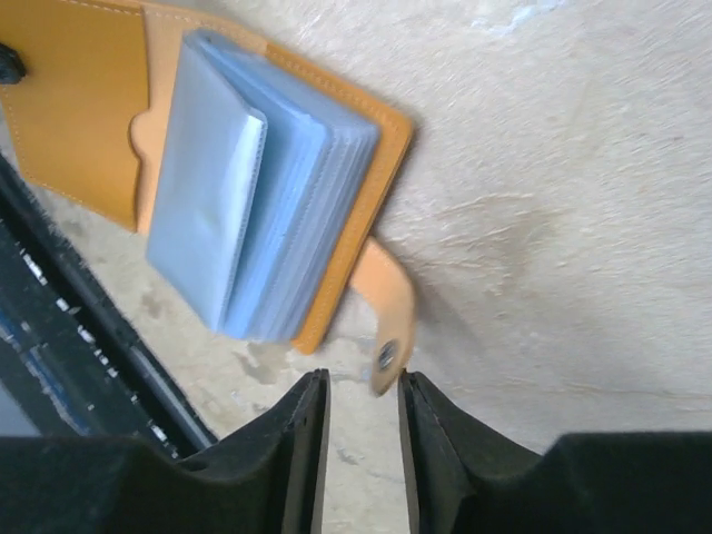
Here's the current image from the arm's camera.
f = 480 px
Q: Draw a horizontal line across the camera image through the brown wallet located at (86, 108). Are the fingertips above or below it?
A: Below.
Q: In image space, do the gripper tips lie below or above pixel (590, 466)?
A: Above.
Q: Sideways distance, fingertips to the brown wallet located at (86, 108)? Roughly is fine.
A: Left by 106 millimetres.
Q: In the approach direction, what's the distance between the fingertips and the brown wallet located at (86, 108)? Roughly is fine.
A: About 95 millimetres.
